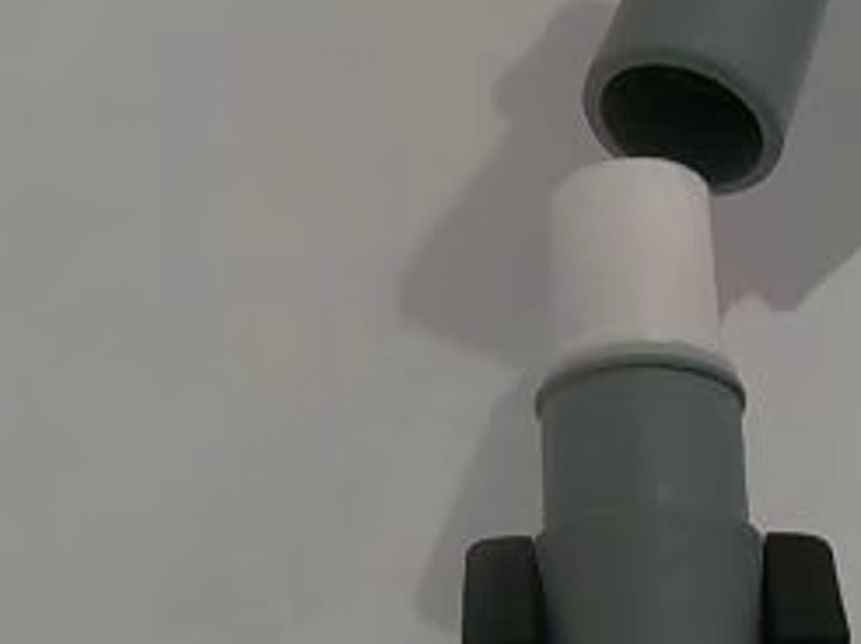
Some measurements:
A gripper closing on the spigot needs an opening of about 0.8 inches.
